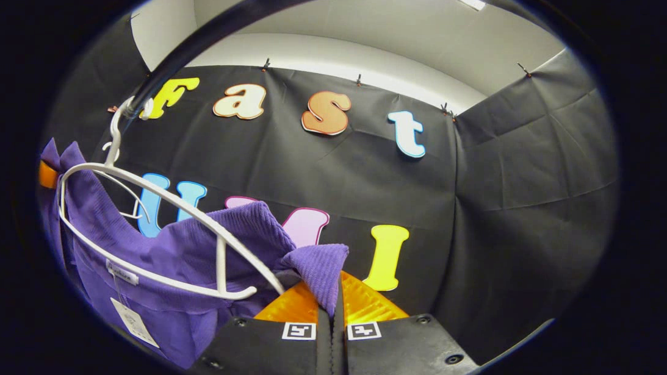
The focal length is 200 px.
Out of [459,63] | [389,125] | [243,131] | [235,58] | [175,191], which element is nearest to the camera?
[175,191]

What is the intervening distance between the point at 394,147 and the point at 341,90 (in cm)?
39.7

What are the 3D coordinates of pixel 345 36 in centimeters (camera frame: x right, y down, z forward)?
(13.6, -171.9, 140.4)

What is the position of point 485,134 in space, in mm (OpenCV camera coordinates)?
(767, -292, 727)

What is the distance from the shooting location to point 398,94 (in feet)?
3.010

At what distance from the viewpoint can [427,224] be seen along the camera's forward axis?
2.335 feet

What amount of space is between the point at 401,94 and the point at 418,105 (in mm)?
123

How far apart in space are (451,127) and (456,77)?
4.954ft

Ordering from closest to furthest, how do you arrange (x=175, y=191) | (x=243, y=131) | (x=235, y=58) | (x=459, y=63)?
1. (x=175, y=191)
2. (x=243, y=131)
3. (x=235, y=58)
4. (x=459, y=63)

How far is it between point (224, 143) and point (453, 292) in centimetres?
114.0

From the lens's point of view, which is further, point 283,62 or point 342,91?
point 283,62

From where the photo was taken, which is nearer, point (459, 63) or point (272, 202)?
point (272, 202)

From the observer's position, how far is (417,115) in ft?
2.919

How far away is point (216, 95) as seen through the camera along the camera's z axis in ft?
2.159

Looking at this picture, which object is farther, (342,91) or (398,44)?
(398,44)

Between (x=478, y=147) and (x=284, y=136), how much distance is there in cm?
91.0

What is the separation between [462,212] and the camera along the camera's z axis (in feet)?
2.445

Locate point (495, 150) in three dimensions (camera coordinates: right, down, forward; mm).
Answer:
(749, -184, 651)

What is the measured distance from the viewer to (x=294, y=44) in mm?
1254

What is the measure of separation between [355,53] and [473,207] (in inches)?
65.47

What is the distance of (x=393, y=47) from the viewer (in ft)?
4.770

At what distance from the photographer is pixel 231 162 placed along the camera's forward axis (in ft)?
2.000

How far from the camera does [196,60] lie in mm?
789
